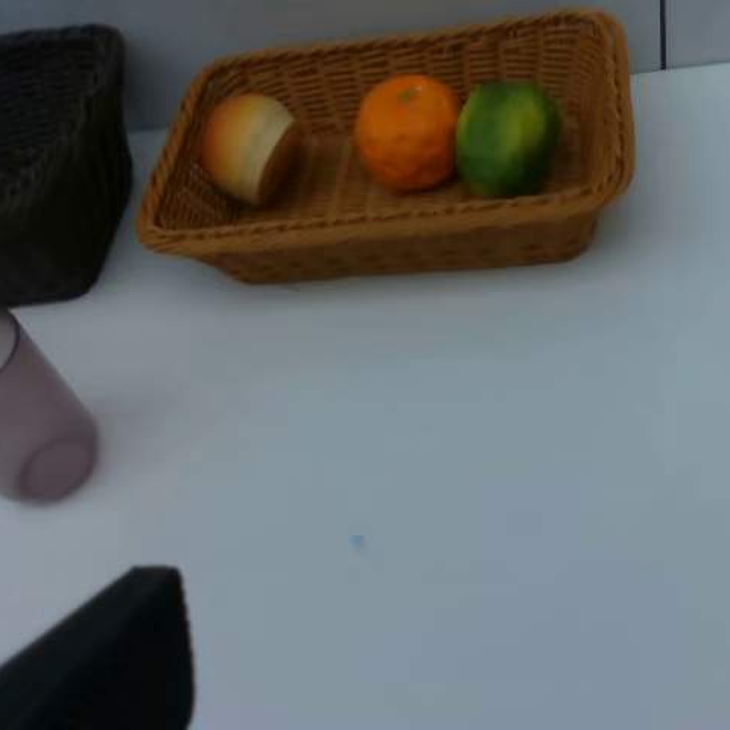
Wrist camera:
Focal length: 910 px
How long do you think the tan basket seen at <391, 244> is?
30.8 cm

